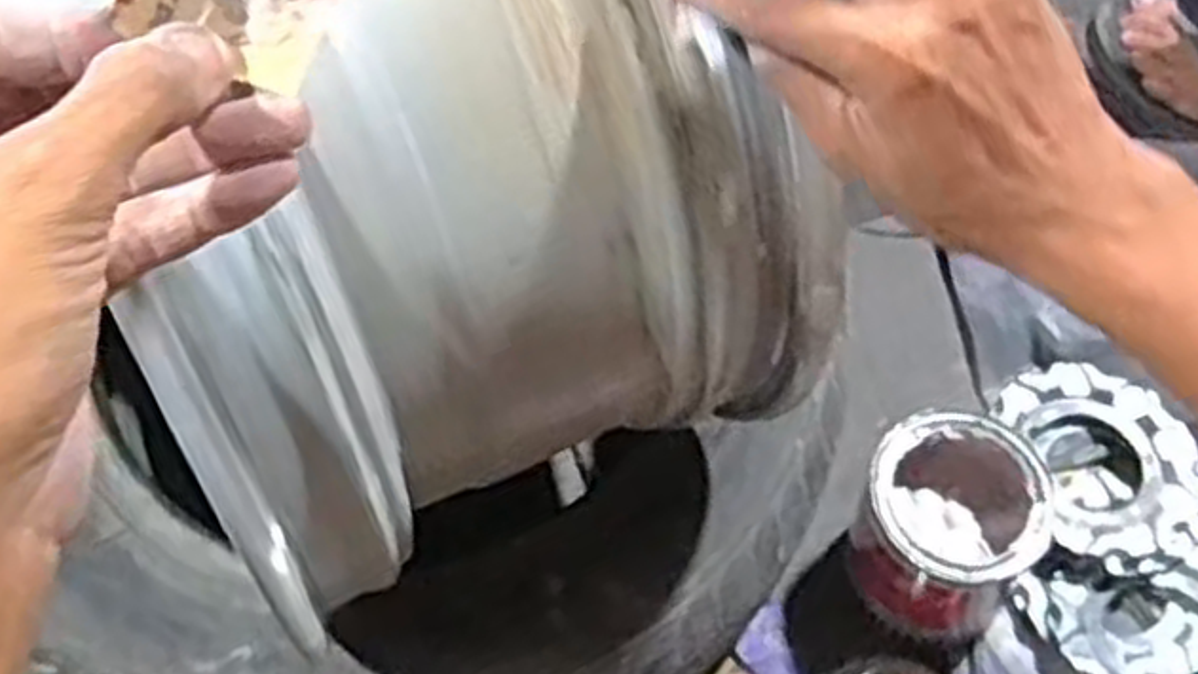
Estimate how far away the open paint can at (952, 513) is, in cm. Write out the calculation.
Endpoints: (950, 409), (950, 645)
Real size ≈ 14.5 cm
Apparent size = 645 − 409 = 236 px
Focal length ≈ 1250 px
Depth = focal length × real size / apparent size = 1250 × 14.5 / 236 = 76.8 cm
